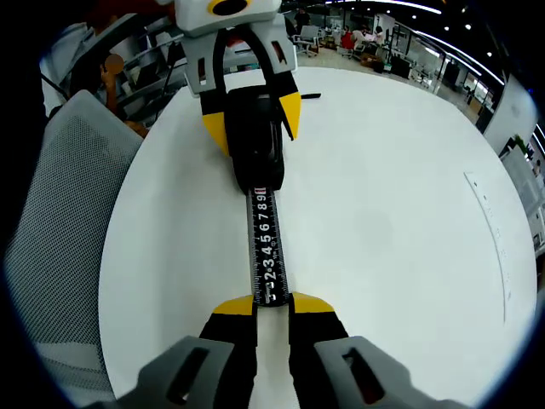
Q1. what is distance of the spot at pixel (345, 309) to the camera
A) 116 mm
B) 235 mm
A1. A

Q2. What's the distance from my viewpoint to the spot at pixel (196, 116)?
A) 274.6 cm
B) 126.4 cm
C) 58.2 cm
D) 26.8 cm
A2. D

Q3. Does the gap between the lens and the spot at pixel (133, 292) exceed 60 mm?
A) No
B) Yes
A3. B

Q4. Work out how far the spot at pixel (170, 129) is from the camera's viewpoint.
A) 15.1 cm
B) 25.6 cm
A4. B

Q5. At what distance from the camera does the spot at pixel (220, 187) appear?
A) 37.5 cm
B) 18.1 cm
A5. B

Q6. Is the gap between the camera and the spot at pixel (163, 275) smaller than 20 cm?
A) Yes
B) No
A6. A

